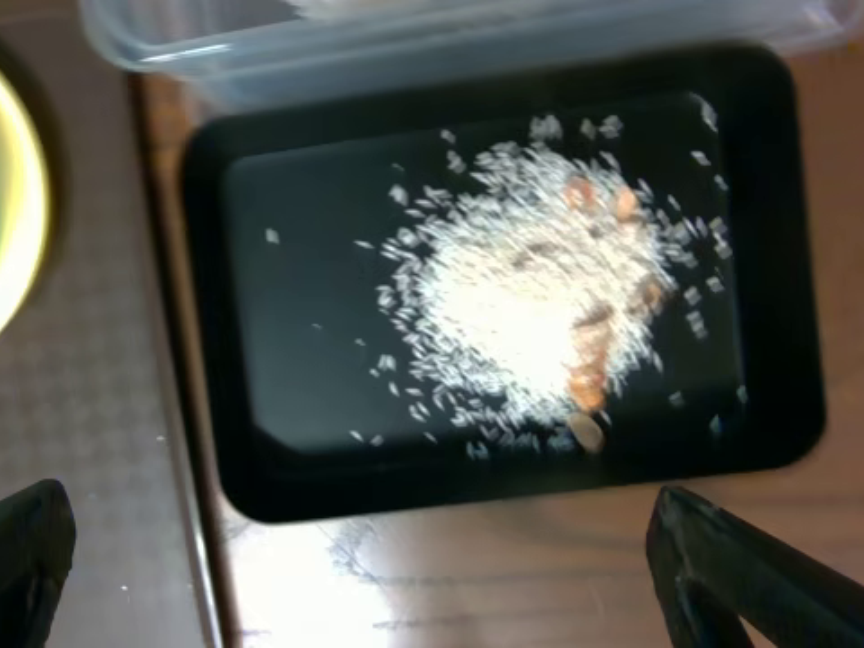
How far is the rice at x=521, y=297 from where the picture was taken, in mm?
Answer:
292 mm, roughly.
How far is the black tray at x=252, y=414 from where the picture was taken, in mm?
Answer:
306 mm, roughly.
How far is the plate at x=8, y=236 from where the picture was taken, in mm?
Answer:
306 mm, roughly.
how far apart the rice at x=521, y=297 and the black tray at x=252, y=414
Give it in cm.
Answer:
The distance is about 15.0 cm.
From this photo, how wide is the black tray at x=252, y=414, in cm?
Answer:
roughly 27.3 cm
